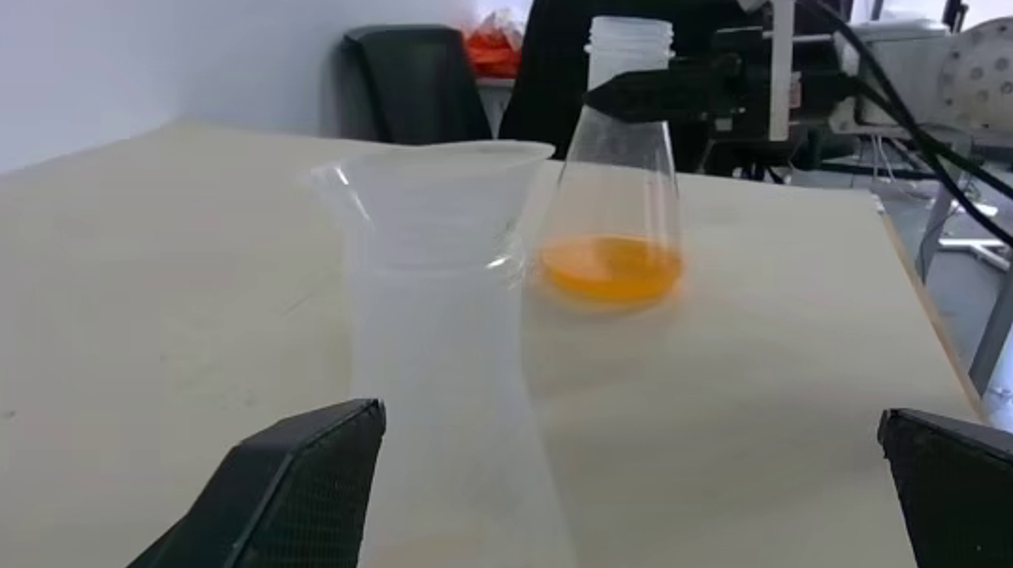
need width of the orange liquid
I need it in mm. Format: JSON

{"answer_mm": 37}

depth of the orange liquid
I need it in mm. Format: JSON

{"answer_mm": 424}

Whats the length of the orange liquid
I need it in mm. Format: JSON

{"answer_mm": 81}

